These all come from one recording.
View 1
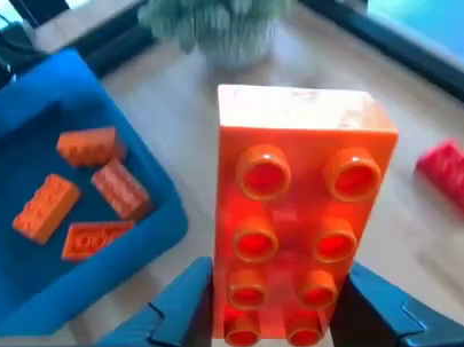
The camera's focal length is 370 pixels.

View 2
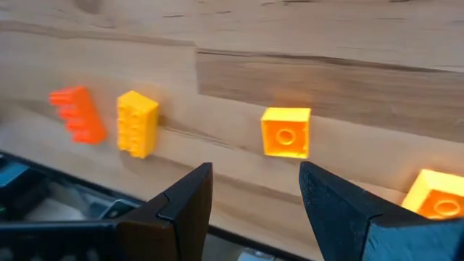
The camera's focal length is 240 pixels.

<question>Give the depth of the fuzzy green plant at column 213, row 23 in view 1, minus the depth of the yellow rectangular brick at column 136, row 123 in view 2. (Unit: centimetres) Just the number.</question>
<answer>11.2</answer>
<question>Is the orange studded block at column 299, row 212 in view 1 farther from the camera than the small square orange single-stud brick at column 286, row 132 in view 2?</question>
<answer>Nope.</answer>
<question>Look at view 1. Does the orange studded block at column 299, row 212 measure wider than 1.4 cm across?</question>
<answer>Yep.</answer>
